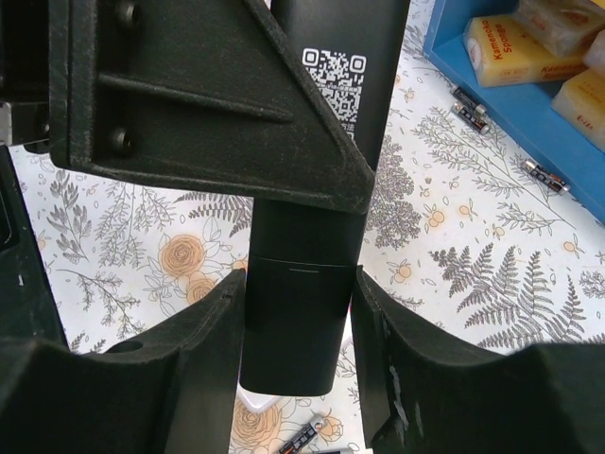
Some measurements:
In the real scene, the point at 514,299 and the point at 11,159 are separated by 19.6 inches, point to point.
The photo places the point at 319,281 at a depth of 5.3 inches.
The Euclidean distance from the point at 153,77 to the point at 319,281 measures 3.3 inches.
Measured from the camera, the point at 11,159 is 15.1 inches away.
The distance from the camera to the point at 93,305 is 12.4 inches.
